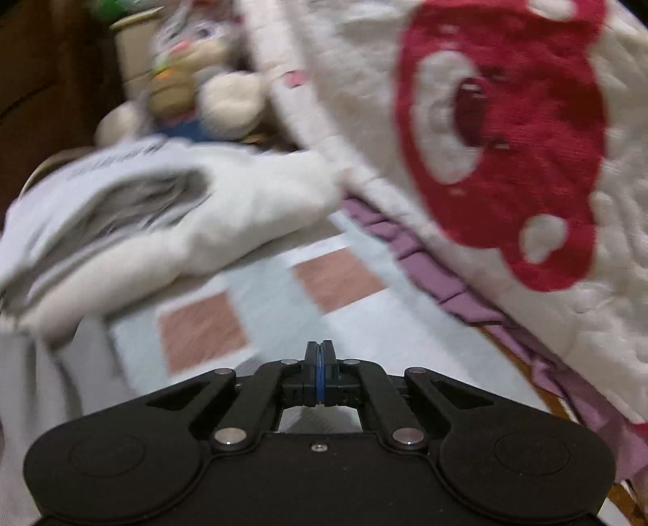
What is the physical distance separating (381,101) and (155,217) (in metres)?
0.25

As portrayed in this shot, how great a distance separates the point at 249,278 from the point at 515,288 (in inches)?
9.10

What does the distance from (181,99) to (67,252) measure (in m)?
0.36

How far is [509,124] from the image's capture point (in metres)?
0.15

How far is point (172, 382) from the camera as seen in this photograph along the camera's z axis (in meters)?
0.20

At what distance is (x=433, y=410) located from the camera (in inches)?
2.65

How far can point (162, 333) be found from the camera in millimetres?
234

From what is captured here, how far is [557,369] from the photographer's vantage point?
6.79 inches

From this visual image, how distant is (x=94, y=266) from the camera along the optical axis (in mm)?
210

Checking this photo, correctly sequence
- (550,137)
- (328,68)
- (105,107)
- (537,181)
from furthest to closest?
(105,107) → (328,68) → (537,181) → (550,137)

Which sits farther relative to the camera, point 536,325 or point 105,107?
point 105,107

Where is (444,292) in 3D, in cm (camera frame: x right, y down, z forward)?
(11.1, 1.1, 24.9)

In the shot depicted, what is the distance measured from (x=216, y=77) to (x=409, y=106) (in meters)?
0.36

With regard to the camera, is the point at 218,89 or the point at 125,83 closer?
the point at 218,89

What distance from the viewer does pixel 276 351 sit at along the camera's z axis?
0.22 m

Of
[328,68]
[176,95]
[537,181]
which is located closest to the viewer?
[537,181]

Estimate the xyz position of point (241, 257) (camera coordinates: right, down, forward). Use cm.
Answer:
(-7.9, -2.4, 30.0)

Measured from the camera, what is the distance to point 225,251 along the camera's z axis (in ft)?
0.89

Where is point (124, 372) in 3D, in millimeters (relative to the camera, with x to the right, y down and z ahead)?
(-161, 77, 203)

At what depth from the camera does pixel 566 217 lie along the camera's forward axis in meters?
0.14

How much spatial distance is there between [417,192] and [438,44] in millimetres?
148

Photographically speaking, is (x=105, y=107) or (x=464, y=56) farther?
(x=105, y=107)

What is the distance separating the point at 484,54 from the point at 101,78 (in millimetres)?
777
